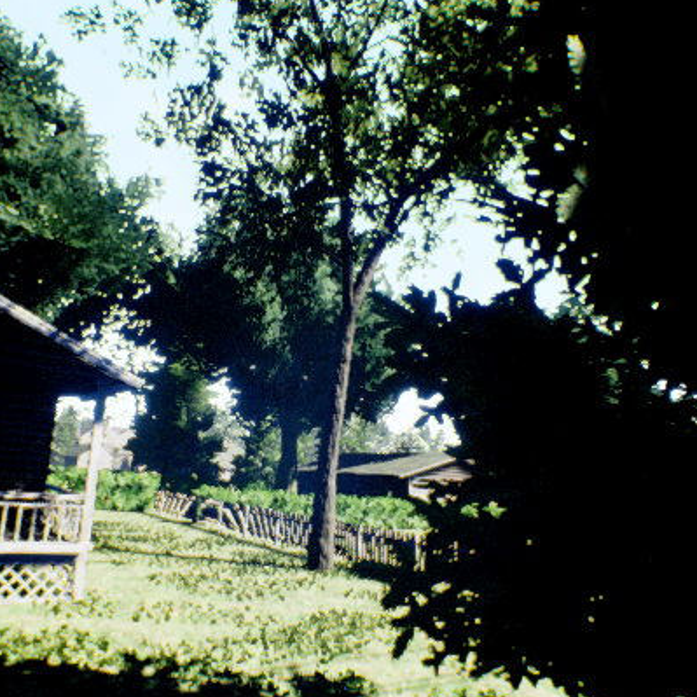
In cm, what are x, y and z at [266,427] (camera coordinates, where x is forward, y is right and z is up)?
(6031, -911, -873)

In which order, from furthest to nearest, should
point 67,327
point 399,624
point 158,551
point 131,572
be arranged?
point 67,327 → point 158,551 → point 131,572 → point 399,624

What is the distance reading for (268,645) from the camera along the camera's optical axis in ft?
27.9

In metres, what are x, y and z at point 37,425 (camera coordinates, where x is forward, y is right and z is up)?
(14.60, -8.66, -2.14)

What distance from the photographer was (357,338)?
135 ft

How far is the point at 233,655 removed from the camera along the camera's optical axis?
8005 mm

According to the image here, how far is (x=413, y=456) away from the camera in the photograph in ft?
159

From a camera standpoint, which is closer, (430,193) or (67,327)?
(430,193)

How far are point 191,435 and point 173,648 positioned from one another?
58.3 m

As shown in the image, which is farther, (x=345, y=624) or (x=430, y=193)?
(x=430, y=193)

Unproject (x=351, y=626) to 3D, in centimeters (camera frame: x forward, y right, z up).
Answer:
(1023, 6, -526)

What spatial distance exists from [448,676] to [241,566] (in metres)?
9.05

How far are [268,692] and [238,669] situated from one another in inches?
34.4

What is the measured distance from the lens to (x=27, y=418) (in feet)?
47.5

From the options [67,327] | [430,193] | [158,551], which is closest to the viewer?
[158,551]

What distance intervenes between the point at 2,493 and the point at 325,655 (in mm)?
6647

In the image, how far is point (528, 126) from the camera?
6.81 meters

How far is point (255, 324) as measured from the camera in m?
39.1

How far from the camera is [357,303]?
61.3 feet

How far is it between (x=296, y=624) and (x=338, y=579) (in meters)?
5.55

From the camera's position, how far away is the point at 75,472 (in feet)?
98.2

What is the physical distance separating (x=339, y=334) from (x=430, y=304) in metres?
13.3

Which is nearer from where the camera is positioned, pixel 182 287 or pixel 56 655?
pixel 56 655
